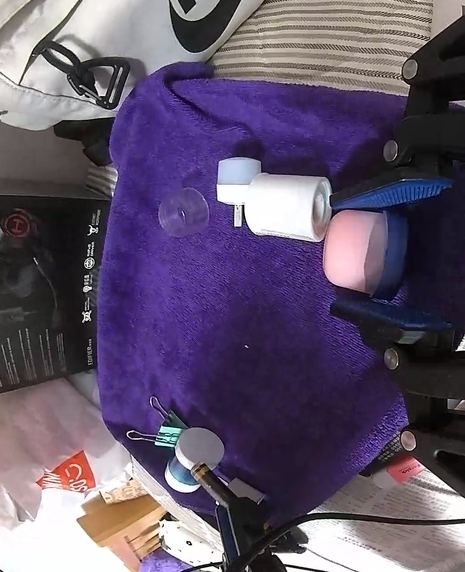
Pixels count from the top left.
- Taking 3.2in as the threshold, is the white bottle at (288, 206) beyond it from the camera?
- Yes
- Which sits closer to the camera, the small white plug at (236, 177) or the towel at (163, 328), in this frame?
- The small white plug
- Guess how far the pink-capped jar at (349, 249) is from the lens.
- About 3.9in
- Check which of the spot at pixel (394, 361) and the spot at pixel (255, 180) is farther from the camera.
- The spot at pixel (255, 180)
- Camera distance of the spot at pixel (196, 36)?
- About 4.8in
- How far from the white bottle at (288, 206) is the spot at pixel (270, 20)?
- About 5.8in
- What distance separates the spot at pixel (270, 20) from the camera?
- About 4.9in
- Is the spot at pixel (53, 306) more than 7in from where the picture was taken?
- Yes
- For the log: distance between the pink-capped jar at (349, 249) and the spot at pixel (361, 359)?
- About 2.4in
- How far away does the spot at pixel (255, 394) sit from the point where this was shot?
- About 6.6in
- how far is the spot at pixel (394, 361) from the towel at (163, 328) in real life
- About 6.9in
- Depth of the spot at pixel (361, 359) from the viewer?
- About 4.9in
